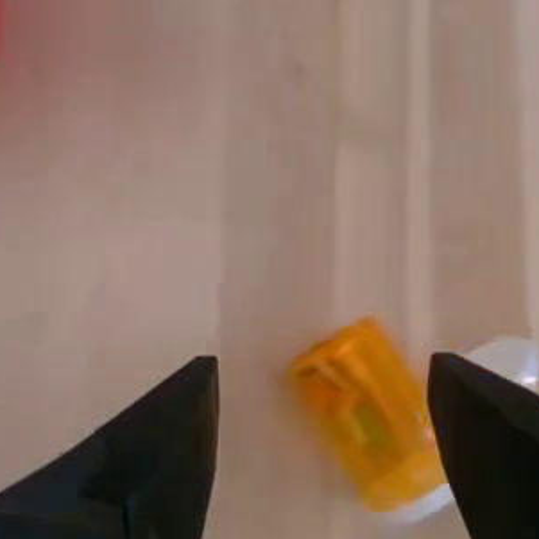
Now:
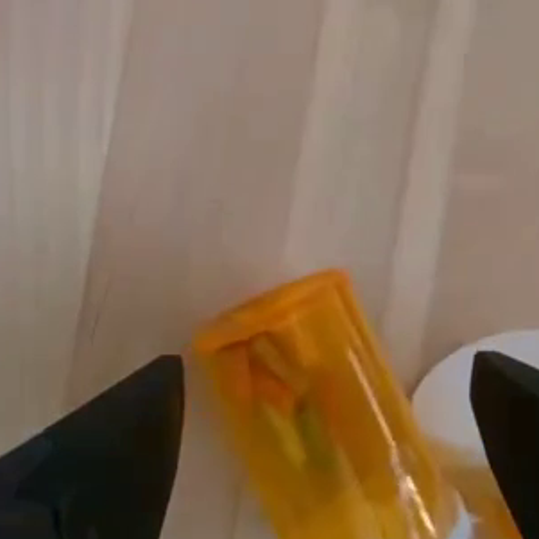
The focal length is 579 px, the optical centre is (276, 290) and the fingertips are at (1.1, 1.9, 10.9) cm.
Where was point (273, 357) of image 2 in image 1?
[336, 376]
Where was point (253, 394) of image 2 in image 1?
[329, 402]
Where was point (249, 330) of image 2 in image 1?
[317, 360]
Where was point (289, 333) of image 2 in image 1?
[343, 360]
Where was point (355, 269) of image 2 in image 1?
[381, 314]
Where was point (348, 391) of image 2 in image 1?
[386, 392]
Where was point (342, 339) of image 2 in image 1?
[378, 359]
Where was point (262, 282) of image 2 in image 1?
[324, 330]
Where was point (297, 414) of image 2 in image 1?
[357, 411]
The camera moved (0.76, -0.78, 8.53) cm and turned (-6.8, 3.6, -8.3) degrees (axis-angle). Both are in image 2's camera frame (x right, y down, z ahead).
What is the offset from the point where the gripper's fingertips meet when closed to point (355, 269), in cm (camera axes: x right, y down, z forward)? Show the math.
In image 1: (381, 314)
Lens distortion: small, but the shift is too small to rely on once the turn is undone
Estimated depth ≈ 15.2 cm
Right of the camera = (x - centre x) × depth / focal length = (355 - 276) × 15.2 / 579 = 2.1 cm
Down from the camera = (y - centre y) × depth / focal length = (269 - 290) × 15.2 / 579 = -0.6 cm
From the fingertips = (right, down, depth) - fingertips = (2.1, -0.6, 15.2) - (1.1, 1.9, 10.9) = (1.0, -2.5, 4.3) cm
Would the fingertips close on that exact spot? no
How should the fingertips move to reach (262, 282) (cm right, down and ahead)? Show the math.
In image 1: (324, 330)
Lens distortion: small
With the camera's turn undone = (324, 330) rotated by (6.8, -3.6, 8.3) degrees = (286, 265)
Shift in x = 286 - 262 = 24 px
Pixels from centre = 286 - 276 = 10 px
Depth = (focal length × move right - pixels from centre × move ahead) / shift = (579 × 0.76 - 10 × 8.53) / 24 = (440.04 - 85.3) / 24 = 354.74 / 24 = 14.8 cm
Right of the camera = (x - centre x) × depth / focal length = (262 - 276) × 14.8 / 579 = -0.4 cm
Down from the camera = (y - centre y) × depth / focal length = (282 - 290) × 14.8 / 579 = -0.2 cm
From the fingertips = (right, down, depth) - fingertips = (-0.4, -0.2, 14.8) - (1.1, 1.9, 10.9) = (-1.5, -2.1, 3.9) cm
Would the fingertips close on that exact spot? no
